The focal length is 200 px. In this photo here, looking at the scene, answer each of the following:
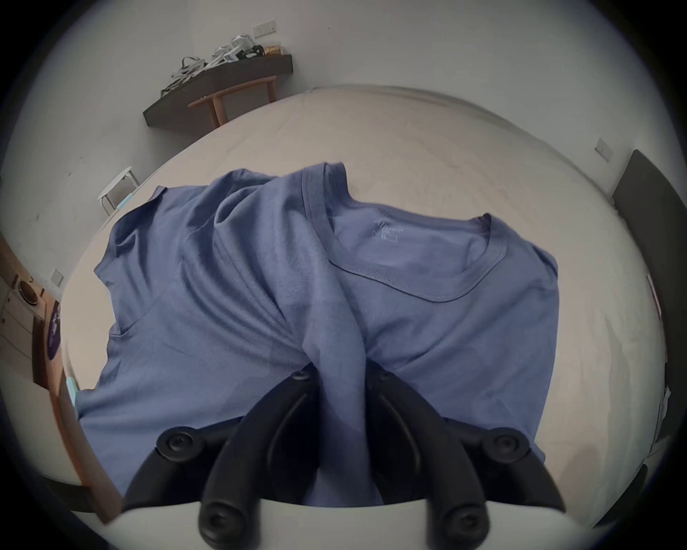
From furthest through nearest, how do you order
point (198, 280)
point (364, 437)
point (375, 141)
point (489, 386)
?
point (375, 141) → point (198, 280) → point (489, 386) → point (364, 437)

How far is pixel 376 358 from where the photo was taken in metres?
0.134

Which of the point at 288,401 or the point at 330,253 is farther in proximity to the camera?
the point at 330,253

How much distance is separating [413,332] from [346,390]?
63 millimetres

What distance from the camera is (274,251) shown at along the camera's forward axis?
15.7 centimetres

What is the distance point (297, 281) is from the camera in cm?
14.6

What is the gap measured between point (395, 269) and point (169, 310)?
0.698ft

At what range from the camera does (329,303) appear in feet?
0.439

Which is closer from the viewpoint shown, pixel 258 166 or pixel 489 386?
pixel 489 386

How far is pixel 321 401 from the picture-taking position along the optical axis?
10.4 cm

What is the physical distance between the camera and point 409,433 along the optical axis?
0.209ft

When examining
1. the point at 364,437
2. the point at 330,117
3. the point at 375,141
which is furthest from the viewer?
the point at 330,117

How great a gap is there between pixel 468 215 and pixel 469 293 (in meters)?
0.084

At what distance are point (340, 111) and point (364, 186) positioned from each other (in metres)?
0.374

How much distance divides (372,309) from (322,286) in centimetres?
4.0

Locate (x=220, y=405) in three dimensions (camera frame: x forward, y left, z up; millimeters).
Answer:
(111, 90, -95)

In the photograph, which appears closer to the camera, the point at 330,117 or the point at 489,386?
the point at 489,386

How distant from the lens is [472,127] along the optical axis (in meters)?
0.401

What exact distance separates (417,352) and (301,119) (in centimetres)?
49.4

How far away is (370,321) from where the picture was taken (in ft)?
0.464

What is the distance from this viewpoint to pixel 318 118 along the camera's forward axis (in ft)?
1.178

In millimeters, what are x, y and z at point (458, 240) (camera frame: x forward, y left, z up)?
(181, -115, 35)

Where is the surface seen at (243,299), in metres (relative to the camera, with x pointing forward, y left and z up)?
(0.150, 0.081, -0.019)
